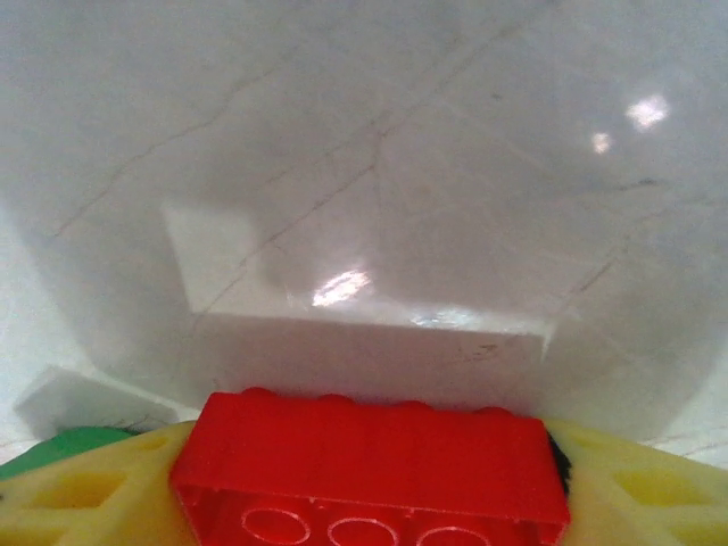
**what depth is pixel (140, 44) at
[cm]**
5.6 cm

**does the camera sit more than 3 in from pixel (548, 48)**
no

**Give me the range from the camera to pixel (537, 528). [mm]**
72 mm

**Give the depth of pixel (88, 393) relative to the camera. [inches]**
3.9 in

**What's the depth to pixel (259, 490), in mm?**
71 mm

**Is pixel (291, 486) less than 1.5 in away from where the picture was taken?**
no

